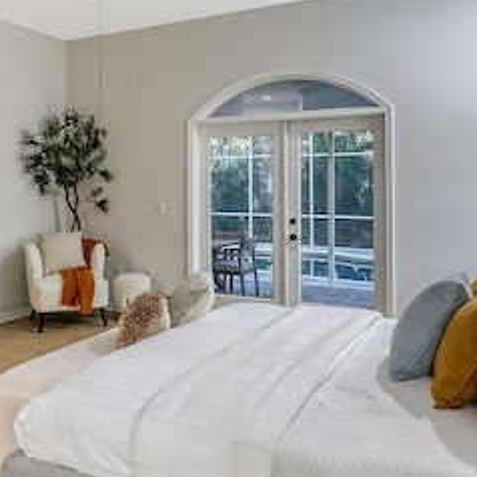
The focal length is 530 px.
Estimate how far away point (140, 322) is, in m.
2.512
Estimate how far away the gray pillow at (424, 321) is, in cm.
187.6
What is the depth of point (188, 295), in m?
2.744
